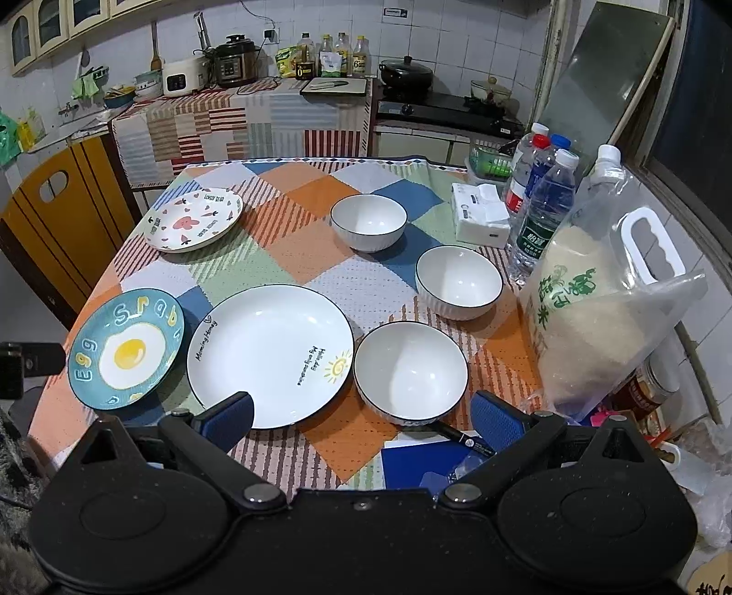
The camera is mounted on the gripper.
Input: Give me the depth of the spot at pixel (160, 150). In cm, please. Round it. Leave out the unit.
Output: 136
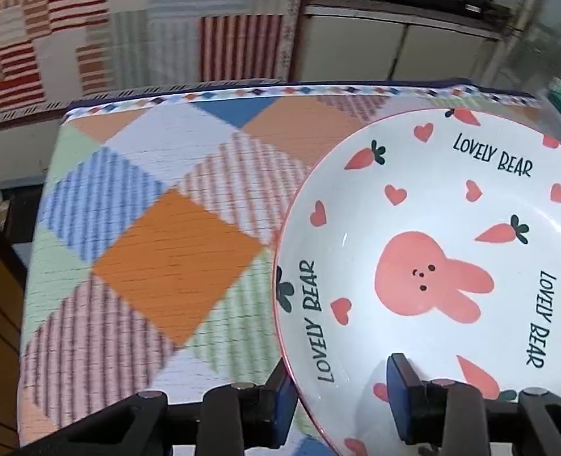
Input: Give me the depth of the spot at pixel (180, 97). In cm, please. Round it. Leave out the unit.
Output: 55
